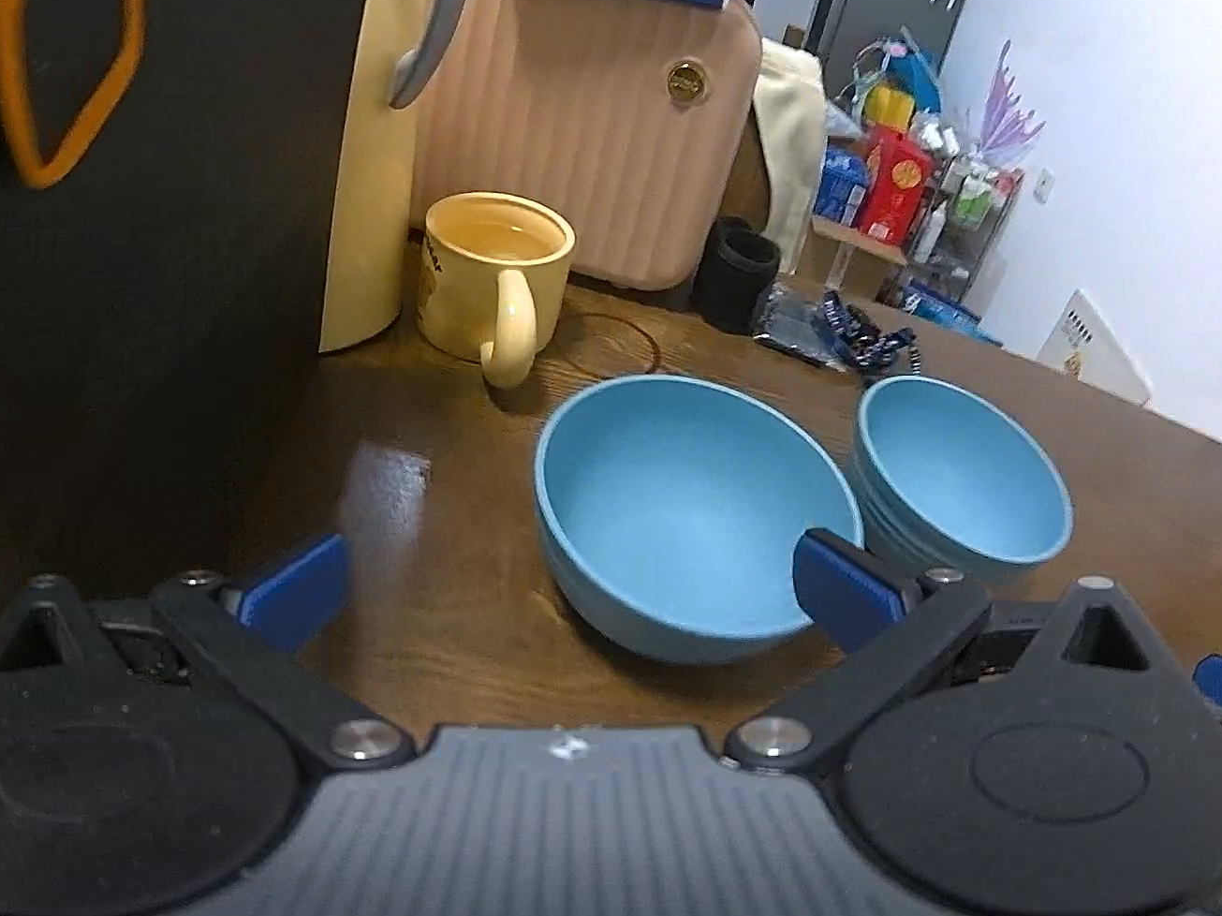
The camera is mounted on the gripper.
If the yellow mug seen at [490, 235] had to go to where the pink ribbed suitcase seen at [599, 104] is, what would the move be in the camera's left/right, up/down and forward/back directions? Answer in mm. right by 76 mm / up by 90 mm / back by 17 mm
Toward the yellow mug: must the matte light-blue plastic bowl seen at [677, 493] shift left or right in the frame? left
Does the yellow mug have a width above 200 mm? no
